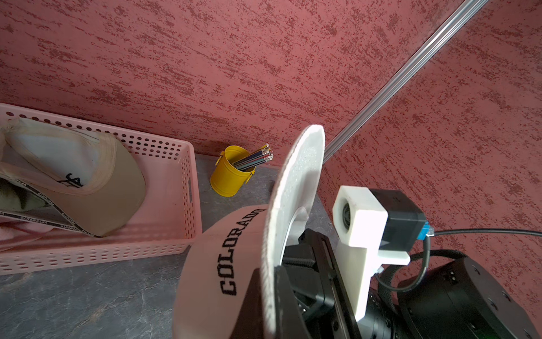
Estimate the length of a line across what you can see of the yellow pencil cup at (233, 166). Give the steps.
Real span ≈ 14.5 cm
Edge pixels: (215, 191), (246, 150)
Apparent span = √((246 − 215)² + (191 − 150)²) = 51 px
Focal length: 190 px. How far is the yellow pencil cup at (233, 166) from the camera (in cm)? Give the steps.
Depth = focal length × real span / apparent span = 190 × 14.5 / 51 = 54.0 cm
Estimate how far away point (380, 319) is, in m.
0.167
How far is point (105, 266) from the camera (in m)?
0.336
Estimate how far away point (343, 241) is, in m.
0.133
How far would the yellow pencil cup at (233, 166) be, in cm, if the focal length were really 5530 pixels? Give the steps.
Depth = focal length × real span / apparent span = 5530 × 14.5 / 51 = 1572.3 cm
